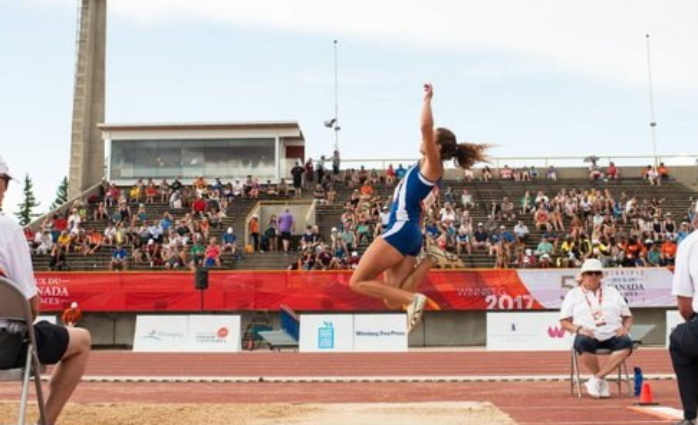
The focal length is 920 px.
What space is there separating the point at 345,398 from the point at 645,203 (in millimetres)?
25747

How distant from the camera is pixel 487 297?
26268 mm

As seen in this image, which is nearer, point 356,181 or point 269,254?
point 269,254

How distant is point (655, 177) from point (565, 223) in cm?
765

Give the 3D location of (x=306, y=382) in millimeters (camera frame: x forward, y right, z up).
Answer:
(13757, -634, -2549)

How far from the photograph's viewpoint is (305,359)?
2021cm

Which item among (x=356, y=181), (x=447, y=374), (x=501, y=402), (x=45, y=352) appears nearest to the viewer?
(x=45, y=352)

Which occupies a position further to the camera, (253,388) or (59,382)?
(253,388)

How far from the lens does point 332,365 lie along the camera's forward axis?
18373mm

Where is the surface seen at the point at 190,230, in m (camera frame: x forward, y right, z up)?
(31.27, -5.40, -0.61)

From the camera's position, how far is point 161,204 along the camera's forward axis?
35506 mm

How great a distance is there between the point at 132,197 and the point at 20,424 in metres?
32.6

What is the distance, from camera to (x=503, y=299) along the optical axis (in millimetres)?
26171

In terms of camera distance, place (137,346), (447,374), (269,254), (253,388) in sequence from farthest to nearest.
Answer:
(269,254) > (137,346) > (447,374) > (253,388)

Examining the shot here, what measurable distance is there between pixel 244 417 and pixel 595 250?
2083 centimetres

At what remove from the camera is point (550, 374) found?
1530 cm

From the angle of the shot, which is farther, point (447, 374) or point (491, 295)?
point (491, 295)

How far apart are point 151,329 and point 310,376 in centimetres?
1046

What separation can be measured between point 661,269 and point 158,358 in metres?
14.2

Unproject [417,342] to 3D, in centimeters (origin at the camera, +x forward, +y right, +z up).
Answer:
(2631, 196, -373)

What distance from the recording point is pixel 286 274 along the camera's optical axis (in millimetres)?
26430

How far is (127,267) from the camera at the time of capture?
2920cm

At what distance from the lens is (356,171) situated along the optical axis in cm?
3849
